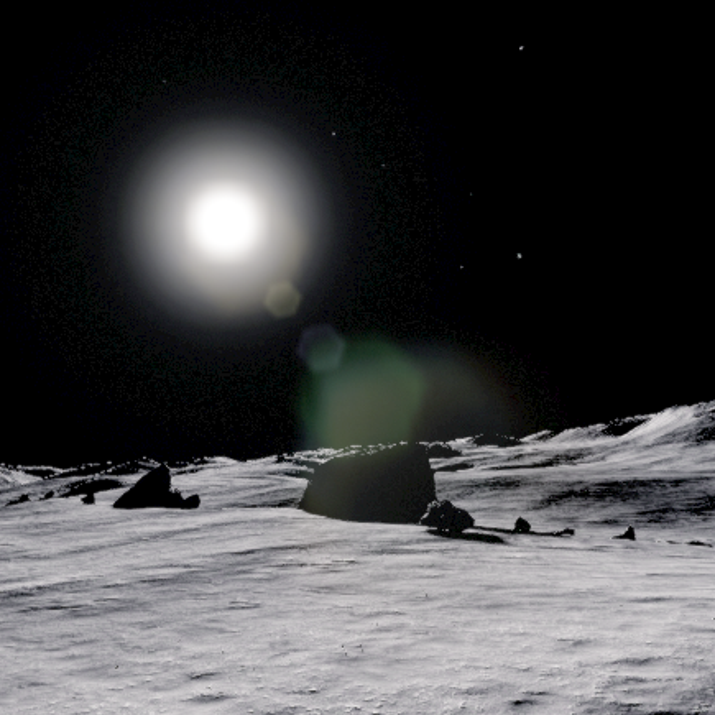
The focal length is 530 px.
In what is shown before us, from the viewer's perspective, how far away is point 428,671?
784 centimetres

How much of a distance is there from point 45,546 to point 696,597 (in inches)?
1319

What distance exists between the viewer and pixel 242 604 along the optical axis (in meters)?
13.2

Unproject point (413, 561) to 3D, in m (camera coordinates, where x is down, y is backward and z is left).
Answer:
(6.68, -18.03, -1.65)

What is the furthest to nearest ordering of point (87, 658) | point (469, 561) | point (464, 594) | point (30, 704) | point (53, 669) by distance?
point (469, 561) > point (464, 594) > point (87, 658) > point (53, 669) > point (30, 704)

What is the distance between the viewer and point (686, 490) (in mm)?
83075

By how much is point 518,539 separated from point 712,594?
11541 mm

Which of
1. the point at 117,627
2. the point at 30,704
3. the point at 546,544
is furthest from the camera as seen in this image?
the point at 546,544

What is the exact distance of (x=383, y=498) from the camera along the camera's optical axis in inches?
1769

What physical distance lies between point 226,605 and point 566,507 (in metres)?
71.0

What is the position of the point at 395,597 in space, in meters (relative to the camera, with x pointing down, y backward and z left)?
(5.70, -13.08, -0.77)

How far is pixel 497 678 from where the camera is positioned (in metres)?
7.48

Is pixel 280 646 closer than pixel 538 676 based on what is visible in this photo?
No

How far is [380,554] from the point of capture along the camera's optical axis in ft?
65.2

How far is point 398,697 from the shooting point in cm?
692

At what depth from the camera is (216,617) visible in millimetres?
11991

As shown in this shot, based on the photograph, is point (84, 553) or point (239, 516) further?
point (239, 516)

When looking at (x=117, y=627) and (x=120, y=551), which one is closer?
(x=117, y=627)

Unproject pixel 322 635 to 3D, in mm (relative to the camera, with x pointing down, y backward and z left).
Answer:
(5161, -10116, 735)

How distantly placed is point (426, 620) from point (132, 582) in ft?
36.7

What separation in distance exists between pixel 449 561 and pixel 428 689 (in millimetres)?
11337

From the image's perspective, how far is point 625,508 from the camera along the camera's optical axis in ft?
241

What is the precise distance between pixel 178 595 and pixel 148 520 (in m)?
32.2
